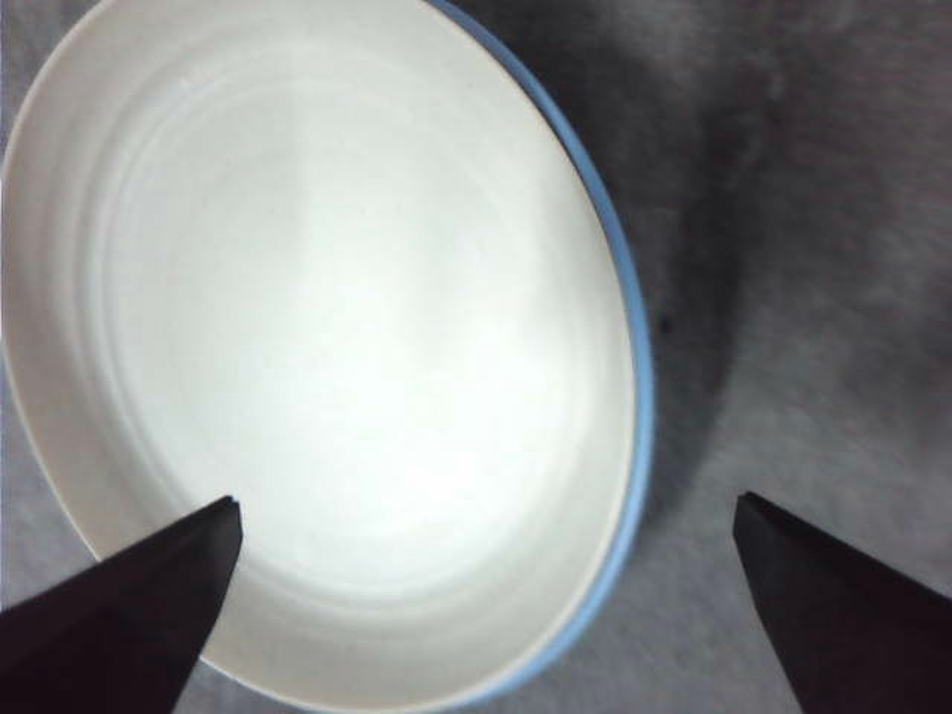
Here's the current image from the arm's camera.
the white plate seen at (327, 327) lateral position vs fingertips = Left by 50mm.
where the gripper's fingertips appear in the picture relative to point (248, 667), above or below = Above.
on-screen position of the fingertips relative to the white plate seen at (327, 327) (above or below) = Below.
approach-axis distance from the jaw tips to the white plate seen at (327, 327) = 90mm.
